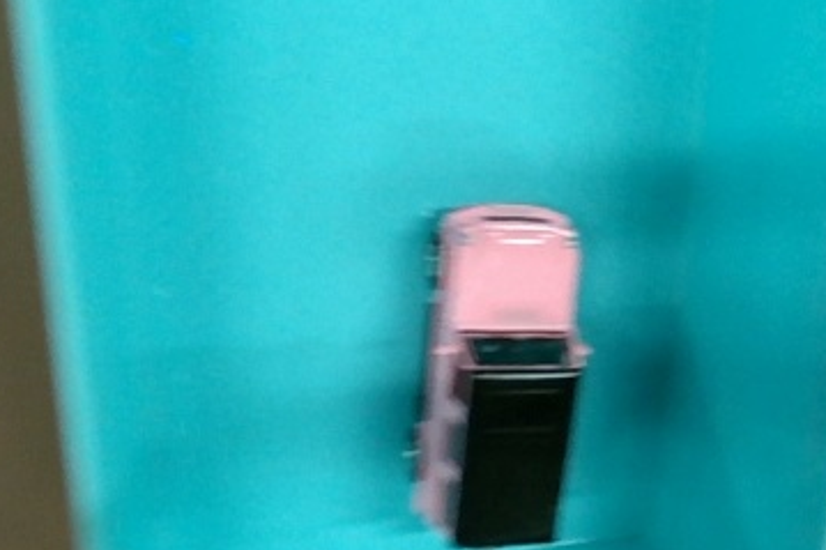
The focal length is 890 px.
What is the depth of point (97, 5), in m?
0.284
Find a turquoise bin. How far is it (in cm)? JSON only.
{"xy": [332, 3], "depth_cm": 30.8}
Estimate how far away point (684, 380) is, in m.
0.368
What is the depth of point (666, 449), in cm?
38.0
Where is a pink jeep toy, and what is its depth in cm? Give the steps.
Position in the image: (505, 353)
Edges: (485, 546), (522, 205)
Apparent size = sqrt((522 - 485)^2 + (546 - 205)^2) = 343 px
Physical size ≈ 12.7 cm
Depth = focal length * physical size / apparent size = 890 * 12.7 / 343 = 33.0 cm
